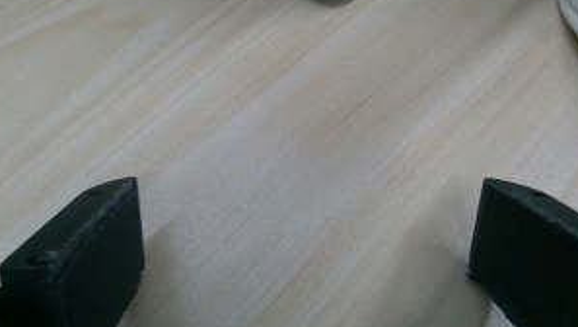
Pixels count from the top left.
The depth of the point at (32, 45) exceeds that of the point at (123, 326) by 0.040 metres.
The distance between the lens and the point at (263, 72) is 0.131 metres.
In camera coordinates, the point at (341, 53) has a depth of 0.137 metres.
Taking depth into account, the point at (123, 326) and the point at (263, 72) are 0.081 metres apart.
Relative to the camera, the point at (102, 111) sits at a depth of 0.122 metres.
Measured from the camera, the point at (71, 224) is 0.069 metres away.
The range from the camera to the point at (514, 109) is 0.128 metres.
